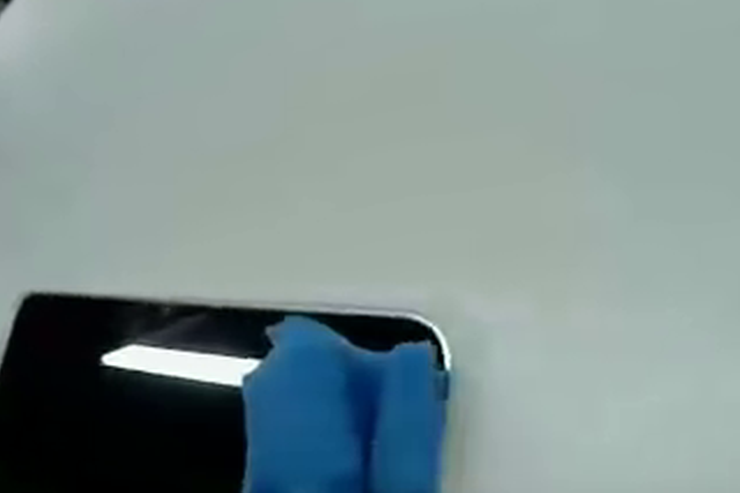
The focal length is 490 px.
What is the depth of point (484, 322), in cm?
14.1
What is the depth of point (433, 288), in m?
0.152
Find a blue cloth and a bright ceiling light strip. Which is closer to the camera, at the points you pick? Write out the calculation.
Blue cloth: pixel (343, 422), depth ≈ 11.2 cm
Bright ceiling light strip: pixel (153, 359), depth ≈ 18.1 cm
Compare the depths: 11.2 < 18.1
Closer: blue cloth
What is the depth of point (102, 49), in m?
0.338
